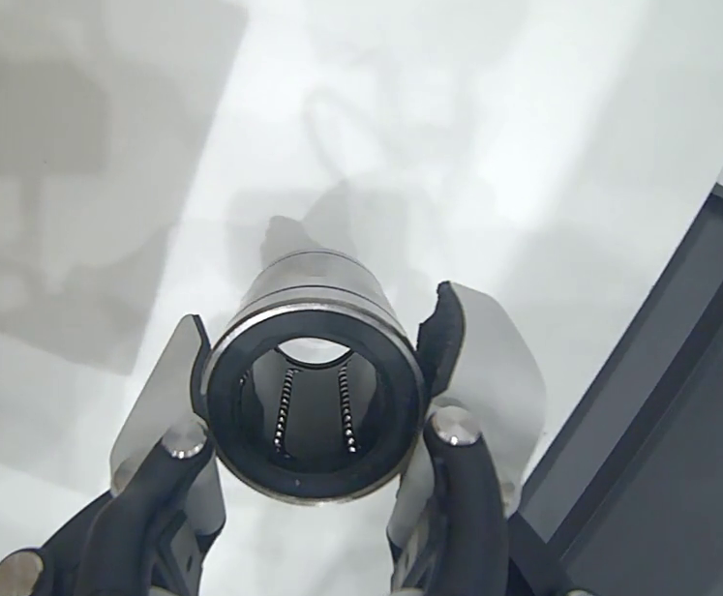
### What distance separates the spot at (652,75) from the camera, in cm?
Depth: 17.5 cm.

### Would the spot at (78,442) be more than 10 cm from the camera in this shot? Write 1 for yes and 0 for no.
1

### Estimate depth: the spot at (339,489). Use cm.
That's 10.2 cm.

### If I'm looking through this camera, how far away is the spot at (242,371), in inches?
Estimated at 3.9 in.

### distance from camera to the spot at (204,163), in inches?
The depth is 6.7 in.

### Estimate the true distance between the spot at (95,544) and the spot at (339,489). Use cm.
About 5.2 cm apart.

